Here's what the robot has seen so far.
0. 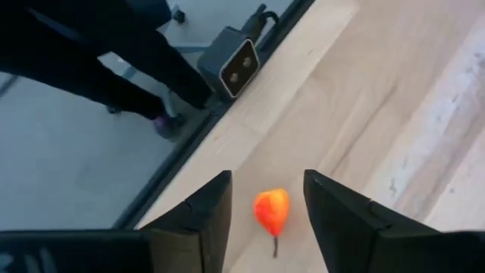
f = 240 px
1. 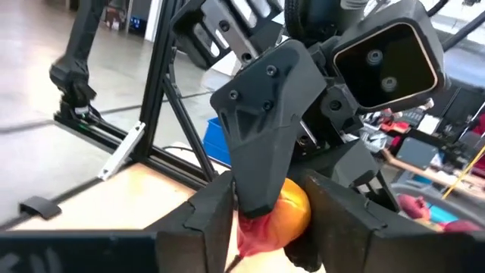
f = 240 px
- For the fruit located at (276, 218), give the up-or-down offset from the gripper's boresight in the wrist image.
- Down: 0.3 cm
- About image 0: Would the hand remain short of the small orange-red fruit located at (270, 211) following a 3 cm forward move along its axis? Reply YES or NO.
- YES
